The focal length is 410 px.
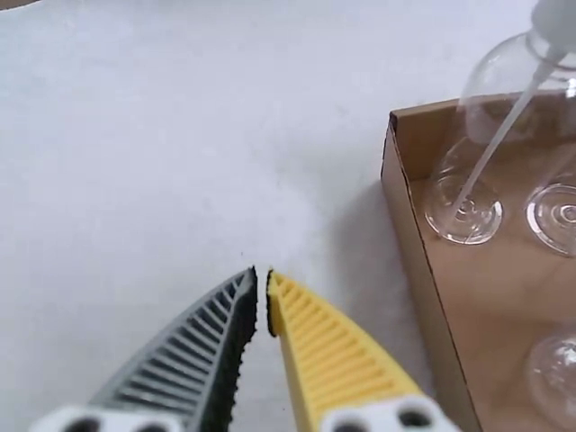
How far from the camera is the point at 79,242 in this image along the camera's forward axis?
19.5cm

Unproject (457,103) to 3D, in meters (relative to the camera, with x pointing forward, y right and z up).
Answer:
(0.154, 0.067, 0.040)

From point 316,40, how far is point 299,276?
13.9 centimetres

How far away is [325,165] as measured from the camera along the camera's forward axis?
8.00 inches

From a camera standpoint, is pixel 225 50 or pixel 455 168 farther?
pixel 225 50

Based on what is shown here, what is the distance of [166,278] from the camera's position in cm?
18.5

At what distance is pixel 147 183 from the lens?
206 mm

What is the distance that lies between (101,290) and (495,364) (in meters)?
0.17

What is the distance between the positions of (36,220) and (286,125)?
0.13 meters

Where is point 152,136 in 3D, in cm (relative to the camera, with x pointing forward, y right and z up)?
(21.7, -6.7, 4.0)

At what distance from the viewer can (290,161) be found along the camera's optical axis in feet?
0.67

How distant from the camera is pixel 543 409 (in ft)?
0.51

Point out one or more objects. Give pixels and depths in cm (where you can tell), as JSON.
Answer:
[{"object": "box", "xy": [409, 226], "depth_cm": 15.4}, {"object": "clear bottle", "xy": [508, 90]}]

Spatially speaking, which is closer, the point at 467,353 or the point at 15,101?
the point at 467,353

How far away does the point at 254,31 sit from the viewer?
243mm

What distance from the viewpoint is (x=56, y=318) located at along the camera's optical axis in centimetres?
18.1

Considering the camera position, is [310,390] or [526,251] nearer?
[310,390]

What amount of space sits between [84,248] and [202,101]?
9.7cm
